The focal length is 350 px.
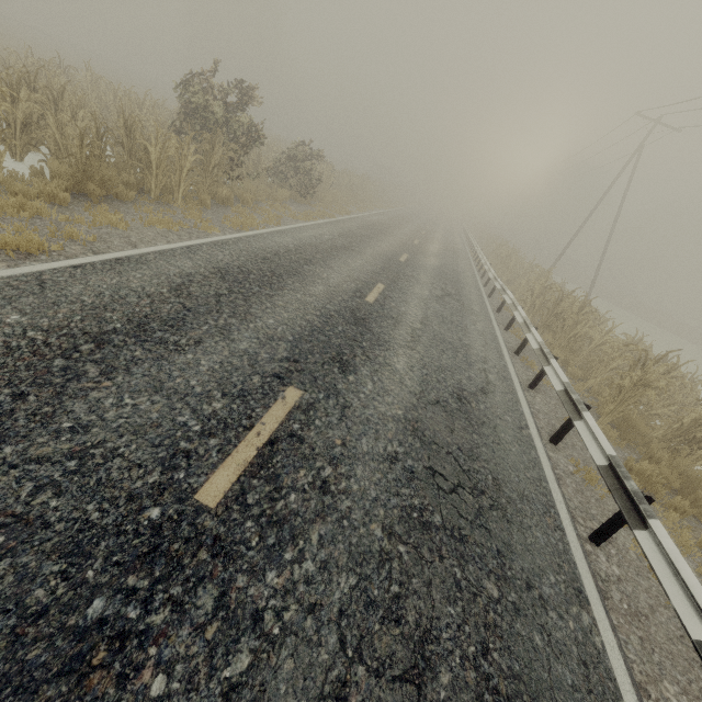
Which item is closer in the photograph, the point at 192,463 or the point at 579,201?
the point at 192,463

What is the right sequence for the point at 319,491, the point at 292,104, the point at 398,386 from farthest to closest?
the point at 292,104 → the point at 398,386 → the point at 319,491

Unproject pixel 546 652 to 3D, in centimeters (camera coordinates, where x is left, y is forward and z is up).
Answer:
(-154, 275, -236)

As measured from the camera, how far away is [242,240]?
8.28m

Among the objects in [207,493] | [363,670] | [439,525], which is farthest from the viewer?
[439,525]

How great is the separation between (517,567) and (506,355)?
625cm

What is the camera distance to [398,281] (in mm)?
10328

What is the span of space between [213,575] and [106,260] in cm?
487

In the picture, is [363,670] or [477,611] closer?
[363,670]

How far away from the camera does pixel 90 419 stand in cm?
282

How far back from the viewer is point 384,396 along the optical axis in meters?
4.80

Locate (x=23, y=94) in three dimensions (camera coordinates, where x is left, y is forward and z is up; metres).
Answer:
(7.14, 7.65, 5.58)

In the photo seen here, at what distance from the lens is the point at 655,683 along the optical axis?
3.09m

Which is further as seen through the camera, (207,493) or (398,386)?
(398,386)

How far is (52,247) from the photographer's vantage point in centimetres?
506

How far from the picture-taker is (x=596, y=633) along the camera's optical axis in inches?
123

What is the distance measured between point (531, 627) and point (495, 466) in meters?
1.88

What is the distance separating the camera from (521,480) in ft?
14.9

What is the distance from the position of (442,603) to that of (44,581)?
8.52 feet

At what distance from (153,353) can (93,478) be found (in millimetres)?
1595

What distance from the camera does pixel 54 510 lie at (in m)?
2.20
